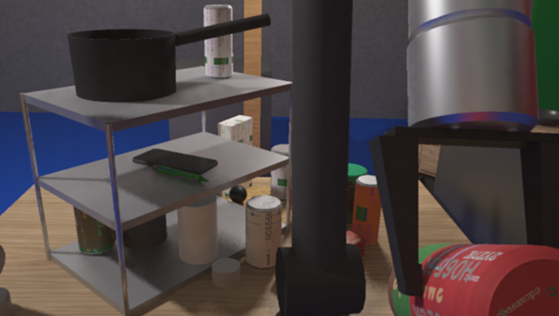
How far is the jar at 499,302 from me, looking through this camera? Reply in plain English.
The range from the camera to the jar at 499,302 is 0.223 m.
Work out how far the can at 218,45 is from the camera's viewpoint. Reply in plain English.
Measured from the camera, the can at 218,45 is 0.923 m away.
Estimate the real-world distance between the pot at 138,59 and the can at 218,45. Reply in plain English.
The segment joining the pot at 138,59 and the can at 218,45 has a length of 0.217 m.
If you measured from the camera, would the spot at 350,196 or the spot at 166,287 be closer? Reply in plain English.
Out of the spot at 350,196 and the spot at 166,287, closest to the camera is the spot at 166,287.
which is nearer, the spot at 242,235 or the pot at 138,59
Reply in plain English.
Between the spot at 242,235 and the pot at 138,59, the lens is nearest to the pot at 138,59.
